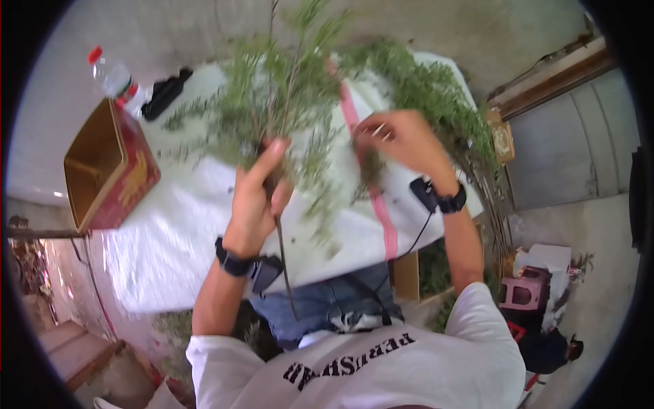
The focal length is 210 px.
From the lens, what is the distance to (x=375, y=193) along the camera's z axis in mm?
395

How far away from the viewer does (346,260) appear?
0.369 metres

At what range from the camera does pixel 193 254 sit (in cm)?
31.1

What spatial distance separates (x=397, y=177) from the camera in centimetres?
35.2

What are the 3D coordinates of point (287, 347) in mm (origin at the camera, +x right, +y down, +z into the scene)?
(-113, 419, 484)

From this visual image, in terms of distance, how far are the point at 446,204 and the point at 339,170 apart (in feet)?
0.642

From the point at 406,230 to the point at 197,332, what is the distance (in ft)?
1.432

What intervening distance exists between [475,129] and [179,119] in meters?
0.695

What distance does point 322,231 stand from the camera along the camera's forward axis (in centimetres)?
35.8

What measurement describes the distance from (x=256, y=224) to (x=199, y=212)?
0.155 m

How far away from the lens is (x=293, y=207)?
0.352 m

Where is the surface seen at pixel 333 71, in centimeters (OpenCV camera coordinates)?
(1.4, -27.0, 38.1)

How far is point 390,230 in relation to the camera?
0.383 meters

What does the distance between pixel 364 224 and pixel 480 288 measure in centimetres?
24.8

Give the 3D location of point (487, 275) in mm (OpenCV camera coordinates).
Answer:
(1221, 575, 1166)

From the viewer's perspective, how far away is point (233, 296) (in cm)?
26.9

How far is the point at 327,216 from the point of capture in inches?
14.18

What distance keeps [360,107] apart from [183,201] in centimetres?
38.7
